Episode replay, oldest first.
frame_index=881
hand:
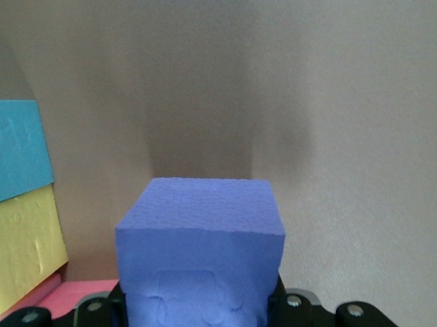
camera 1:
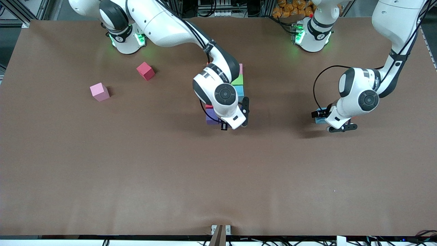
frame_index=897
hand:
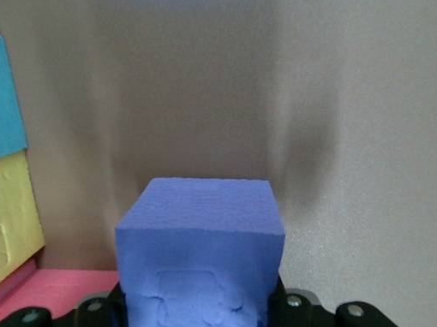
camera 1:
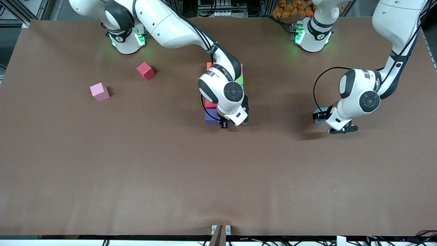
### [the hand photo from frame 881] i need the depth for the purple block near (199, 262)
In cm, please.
~11.7 centimetres

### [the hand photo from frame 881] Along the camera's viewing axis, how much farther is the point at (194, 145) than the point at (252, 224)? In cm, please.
~9.7 centimetres

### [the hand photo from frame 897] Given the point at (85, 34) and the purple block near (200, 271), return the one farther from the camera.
The point at (85, 34)

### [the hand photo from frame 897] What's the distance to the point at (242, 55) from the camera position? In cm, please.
~15.6 centimetres

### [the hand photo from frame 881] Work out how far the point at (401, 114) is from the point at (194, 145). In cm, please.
~12.9 centimetres

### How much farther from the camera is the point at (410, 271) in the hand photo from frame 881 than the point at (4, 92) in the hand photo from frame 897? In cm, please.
4.0 centimetres

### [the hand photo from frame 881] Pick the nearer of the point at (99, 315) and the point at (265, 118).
The point at (99, 315)

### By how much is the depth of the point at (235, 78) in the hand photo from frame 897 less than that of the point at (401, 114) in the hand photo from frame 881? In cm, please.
3.5 centimetres

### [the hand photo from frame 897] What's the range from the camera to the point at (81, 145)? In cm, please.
~18.0 centimetres

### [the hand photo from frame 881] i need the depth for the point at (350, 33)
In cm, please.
~19.2 centimetres

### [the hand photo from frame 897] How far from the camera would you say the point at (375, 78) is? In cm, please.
~15.1 centimetres

